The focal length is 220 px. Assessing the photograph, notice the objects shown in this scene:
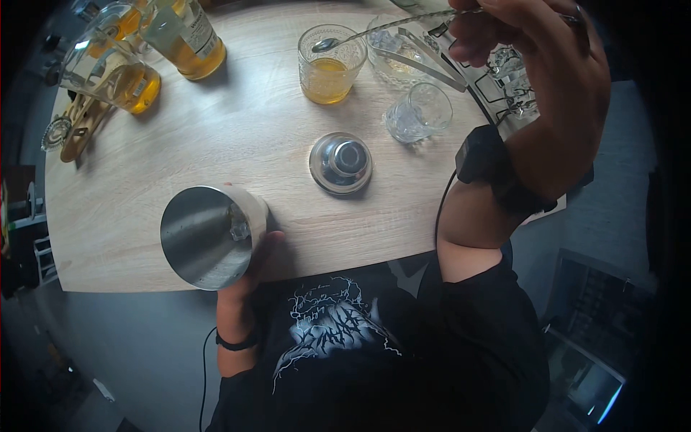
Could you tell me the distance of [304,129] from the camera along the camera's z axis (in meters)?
0.295

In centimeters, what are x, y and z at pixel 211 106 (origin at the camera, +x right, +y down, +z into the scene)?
(-17.7, -18.1, 27.3)

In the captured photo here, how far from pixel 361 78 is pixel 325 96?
8.1cm

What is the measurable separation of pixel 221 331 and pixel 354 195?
297 mm

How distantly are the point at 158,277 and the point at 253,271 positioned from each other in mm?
213

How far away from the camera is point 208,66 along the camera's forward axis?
0.246 m

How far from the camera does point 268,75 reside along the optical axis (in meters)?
0.275

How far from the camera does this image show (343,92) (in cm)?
26.1

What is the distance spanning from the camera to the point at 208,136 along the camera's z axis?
28.0 centimetres

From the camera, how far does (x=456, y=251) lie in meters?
0.260

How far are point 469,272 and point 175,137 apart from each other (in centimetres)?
46.2

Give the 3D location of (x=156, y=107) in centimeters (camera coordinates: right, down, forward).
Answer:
(-29.1, -19.9, 25.6)

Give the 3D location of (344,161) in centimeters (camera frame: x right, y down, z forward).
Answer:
(2.0, -6.6, 22.8)

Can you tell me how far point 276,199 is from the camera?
1.006 feet

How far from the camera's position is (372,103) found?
297mm

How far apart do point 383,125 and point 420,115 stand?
0.207 feet

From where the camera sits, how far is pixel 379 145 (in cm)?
30.9
